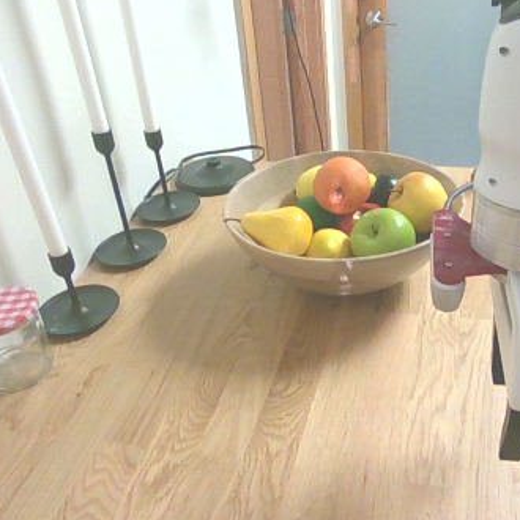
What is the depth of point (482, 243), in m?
0.443
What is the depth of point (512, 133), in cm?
39.1
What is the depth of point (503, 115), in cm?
39.2
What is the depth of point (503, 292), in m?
0.472
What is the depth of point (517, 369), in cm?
40.0
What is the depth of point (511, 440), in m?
0.488
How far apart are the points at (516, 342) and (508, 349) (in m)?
0.035
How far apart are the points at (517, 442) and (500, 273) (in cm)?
14.1
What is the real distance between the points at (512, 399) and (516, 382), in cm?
1.5
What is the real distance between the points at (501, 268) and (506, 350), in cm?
5.8
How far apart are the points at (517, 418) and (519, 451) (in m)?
0.043
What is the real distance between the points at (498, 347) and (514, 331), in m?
0.163
